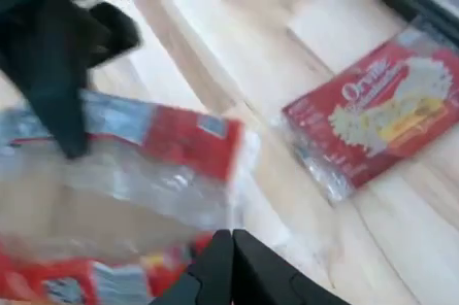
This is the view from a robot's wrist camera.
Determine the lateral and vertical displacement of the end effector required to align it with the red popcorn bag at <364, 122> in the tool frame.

Right 146 mm and up 3 mm

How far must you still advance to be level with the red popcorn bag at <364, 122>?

Approximately 219 mm

